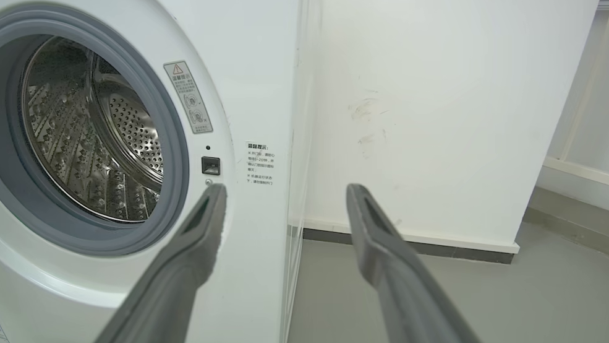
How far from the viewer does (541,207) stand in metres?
1.322

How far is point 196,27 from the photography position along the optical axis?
0.964 ft

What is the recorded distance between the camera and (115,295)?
0.462 metres

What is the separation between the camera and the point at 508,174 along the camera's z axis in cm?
93.4

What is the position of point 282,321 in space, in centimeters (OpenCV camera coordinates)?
(-3.2, 21.6, 43.8)

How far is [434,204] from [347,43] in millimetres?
554

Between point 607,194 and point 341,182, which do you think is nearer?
point 341,182

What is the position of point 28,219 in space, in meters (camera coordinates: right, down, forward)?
(-0.424, 0.074, 0.432)

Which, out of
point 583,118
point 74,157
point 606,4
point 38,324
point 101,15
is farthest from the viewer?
point 583,118

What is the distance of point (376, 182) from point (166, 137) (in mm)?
739

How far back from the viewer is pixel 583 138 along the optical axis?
127.6 cm

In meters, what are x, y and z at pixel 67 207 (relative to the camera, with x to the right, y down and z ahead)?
(-0.412, 0.061, 0.497)

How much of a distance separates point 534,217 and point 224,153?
1.421 meters

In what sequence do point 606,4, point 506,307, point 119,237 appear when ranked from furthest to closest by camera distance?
point 606,4, point 506,307, point 119,237

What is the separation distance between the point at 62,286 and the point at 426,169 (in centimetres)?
92.3

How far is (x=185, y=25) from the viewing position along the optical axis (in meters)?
0.294

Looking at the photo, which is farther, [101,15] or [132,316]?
[101,15]

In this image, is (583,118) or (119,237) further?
(583,118)

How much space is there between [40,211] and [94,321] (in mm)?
200

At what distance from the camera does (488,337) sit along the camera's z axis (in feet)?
2.377

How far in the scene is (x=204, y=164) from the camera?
0.367 metres

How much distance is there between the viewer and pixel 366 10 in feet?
2.647

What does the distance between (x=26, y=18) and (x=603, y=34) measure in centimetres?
170.3
